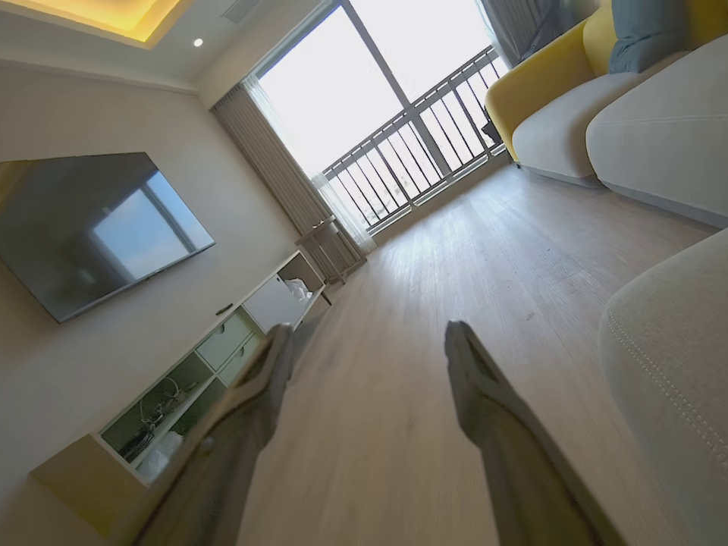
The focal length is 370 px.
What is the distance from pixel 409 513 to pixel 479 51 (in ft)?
11.050

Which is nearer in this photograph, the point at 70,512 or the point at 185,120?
the point at 70,512

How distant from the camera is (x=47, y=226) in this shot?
1.575 meters

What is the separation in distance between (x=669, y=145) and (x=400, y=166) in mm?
2734

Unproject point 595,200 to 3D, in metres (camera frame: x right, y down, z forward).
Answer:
(0.944, -0.295, 1.510)

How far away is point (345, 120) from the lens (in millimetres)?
3456

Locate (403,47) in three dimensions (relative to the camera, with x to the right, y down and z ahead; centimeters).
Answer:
(34.1, -193.0, 317.0)

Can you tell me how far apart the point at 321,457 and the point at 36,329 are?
48.16 inches

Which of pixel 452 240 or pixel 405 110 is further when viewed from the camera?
pixel 405 110

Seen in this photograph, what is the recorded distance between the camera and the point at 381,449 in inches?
40.39

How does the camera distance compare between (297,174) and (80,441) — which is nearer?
(80,441)

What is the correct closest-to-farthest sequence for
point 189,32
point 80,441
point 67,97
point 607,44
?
point 80,441, point 607,44, point 67,97, point 189,32

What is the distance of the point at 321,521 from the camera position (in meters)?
0.926

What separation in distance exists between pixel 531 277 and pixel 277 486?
1089 mm

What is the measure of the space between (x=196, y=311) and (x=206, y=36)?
2355 mm

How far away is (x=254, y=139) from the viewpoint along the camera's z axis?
11.275ft

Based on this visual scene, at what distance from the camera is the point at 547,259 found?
1352mm

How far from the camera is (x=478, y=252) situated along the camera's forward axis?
1.818 metres

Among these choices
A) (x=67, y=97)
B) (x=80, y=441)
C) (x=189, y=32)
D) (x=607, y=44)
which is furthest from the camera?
(x=189, y=32)

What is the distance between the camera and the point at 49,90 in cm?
211.5

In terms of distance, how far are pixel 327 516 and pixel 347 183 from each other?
3.080 m

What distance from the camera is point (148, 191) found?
2.160 metres

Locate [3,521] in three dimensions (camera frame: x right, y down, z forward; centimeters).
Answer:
(-110.5, 76.2, 109.0)
